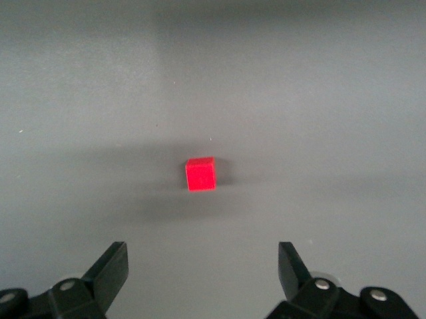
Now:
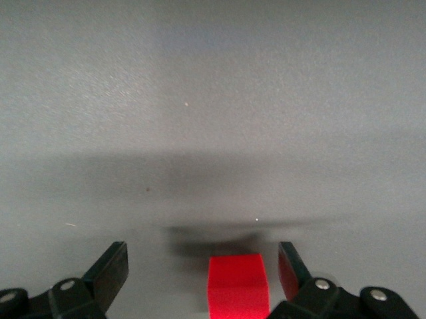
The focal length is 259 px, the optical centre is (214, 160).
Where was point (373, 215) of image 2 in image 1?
[264, 136]
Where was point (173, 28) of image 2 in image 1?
[164, 47]
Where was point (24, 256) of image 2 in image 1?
[95, 161]
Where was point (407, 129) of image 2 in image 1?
[278, 94]
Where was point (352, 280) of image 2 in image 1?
[257, 169]
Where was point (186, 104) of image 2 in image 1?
[172, 83]
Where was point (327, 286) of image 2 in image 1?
on the gripper
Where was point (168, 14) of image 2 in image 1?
[161, 41]
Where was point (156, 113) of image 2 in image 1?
[158, 88]
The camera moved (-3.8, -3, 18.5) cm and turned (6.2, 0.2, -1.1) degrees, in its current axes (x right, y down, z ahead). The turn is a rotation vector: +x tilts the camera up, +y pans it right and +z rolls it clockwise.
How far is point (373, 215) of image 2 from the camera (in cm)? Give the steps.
In image 1: (264, 136)
Lens distortion: small
Corrected for the turn = (264, 136) rotated by (-6.2, -0.2, 1.1) degrees = (263, 165)
Parallax in x = 263 - 373 = -110 px
Pixels from centre = 263 - 214 = 49 px
Depth = (focal length * move right - pixels from centre * move ahead) / parallax = (259 * (-3.8) - 49 * 18.5) / (-110) = (-984.2 - 906.5) / (-110) = -1890.7 / (-110) = 17.2 cm
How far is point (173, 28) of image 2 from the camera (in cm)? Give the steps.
In image 1: (164, 47)
Lens distortion: small
Corrected for the turn = (164, 47) rotated by (-6.2, -0.2, 1.1) degrees = (167, 78)
Parallax in y = 78 - 28 = 50 px
Pixels from centre = 78 - 160 = -82 px
Depth = (focal length * move down - pixels from centre * move ahead) / parallax = (259 * (-3) - (-82) * 18.5) / 50 = (-777 - (-1517)) / 50 = 740 / 50 = 14.8 cm
